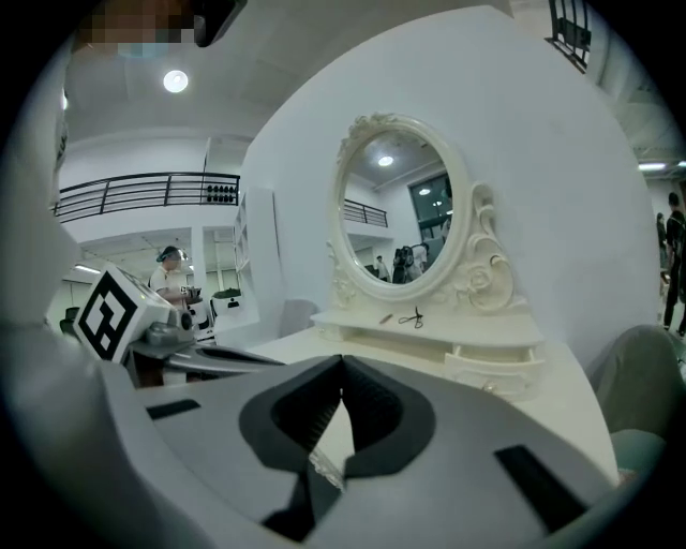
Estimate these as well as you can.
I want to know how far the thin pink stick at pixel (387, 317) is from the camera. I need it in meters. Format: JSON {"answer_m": 0.495}
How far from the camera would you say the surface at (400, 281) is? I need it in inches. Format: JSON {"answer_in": 20.9}
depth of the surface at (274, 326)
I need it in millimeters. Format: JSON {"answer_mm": 1201}
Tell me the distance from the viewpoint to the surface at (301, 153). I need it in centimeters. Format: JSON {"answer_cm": 92.9}
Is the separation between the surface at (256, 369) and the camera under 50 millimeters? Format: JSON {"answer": false}
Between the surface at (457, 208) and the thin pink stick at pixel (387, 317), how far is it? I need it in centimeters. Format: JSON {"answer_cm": 37.0}
